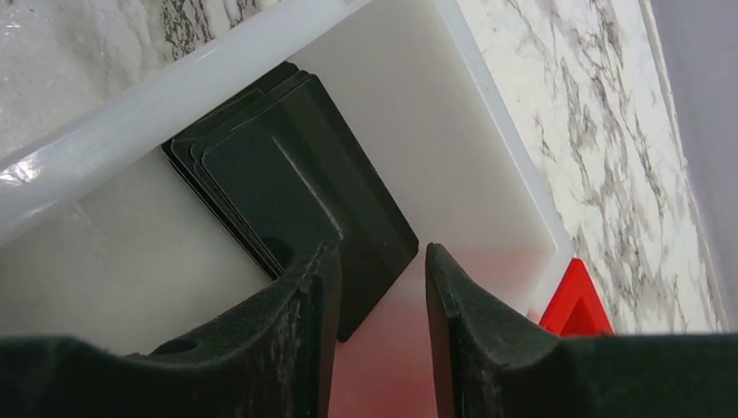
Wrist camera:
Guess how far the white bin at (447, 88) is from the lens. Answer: Approximately 0.143 meters.
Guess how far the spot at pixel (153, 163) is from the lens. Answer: Approximately 0.157 meters.
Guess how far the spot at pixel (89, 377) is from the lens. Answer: Approximately 0.039 meters.
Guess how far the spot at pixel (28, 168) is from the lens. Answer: Approximately 0.073 meters.
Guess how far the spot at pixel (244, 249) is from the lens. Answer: Approximately 0.174 meters.
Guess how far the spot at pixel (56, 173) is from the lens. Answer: Approximately 0.075 meters.
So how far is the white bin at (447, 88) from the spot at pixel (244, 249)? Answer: Approximately 0.089 meters.
